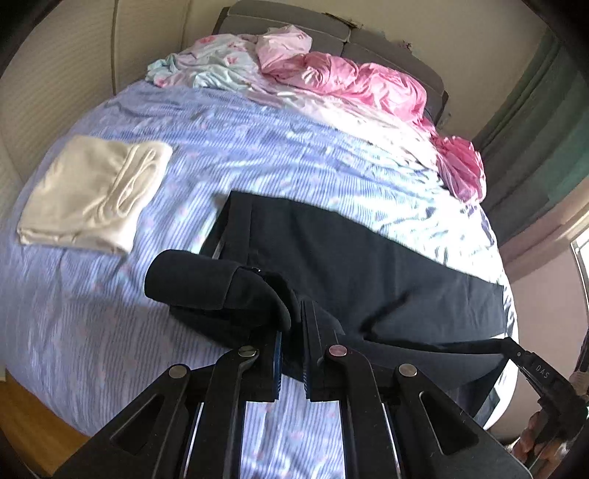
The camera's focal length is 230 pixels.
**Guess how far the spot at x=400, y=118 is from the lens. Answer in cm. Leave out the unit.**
71.6

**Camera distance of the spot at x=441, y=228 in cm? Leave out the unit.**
56.5

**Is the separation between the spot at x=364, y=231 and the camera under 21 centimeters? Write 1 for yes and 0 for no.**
0

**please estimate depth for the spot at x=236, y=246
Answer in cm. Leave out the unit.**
33.9

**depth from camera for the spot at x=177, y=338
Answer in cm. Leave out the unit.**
27.0

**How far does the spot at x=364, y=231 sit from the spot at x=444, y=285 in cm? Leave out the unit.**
26.3

